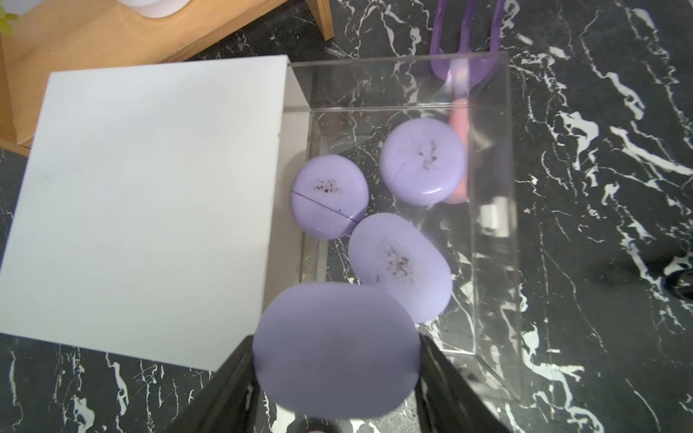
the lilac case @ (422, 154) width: 4 cm
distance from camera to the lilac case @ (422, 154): 13 cm
